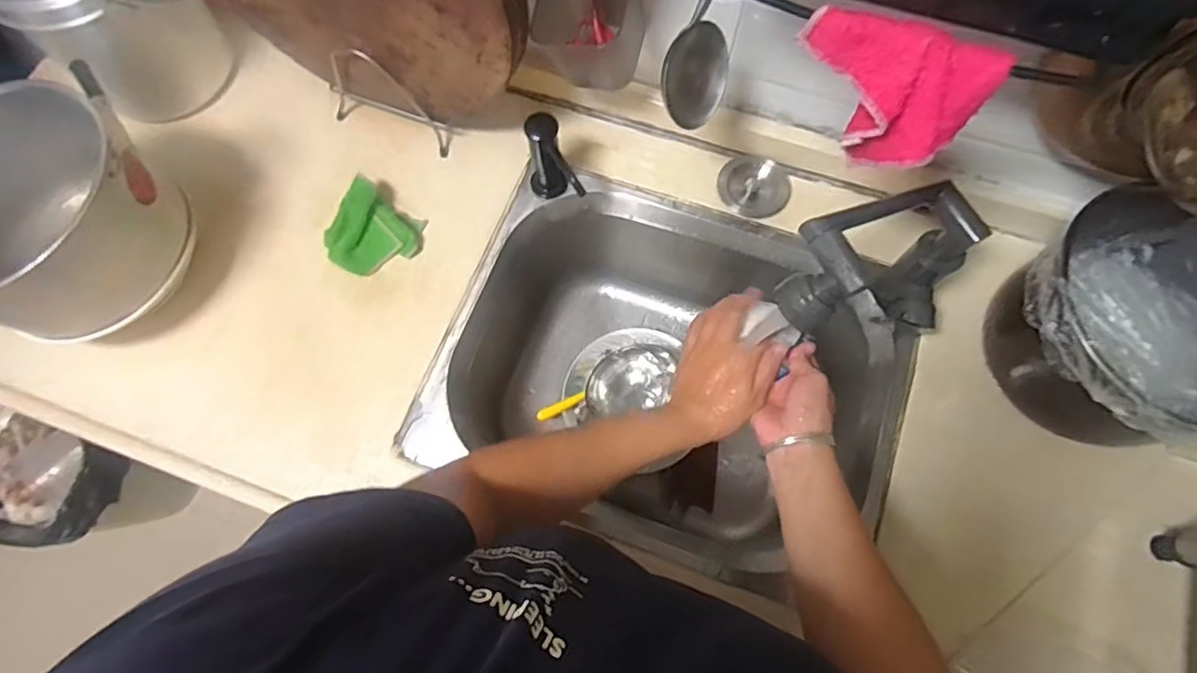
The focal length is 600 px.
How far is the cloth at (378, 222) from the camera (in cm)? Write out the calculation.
Endpoints: (339, 203), (420, 251)
Actual size: about 11.2 cm
Size in pixels = sqrt((420 - 339)^2 + (251 - 203)^2) = 94 px
Depth = focal length * actual size / size in pixels = 600 * 11.2 / 94 = 71.5 cm
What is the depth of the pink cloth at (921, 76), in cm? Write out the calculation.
Endpoints: (810, 53), (1011, 54)
Actual size: about 13.7 cm
Size in pixels = sqrt((1011 - 810)^2 + (54 - 53)^2) = 201 px
Depth = focal length * actual size / size in pixels = 600 * 13.7 / 201 = 40.9 cm
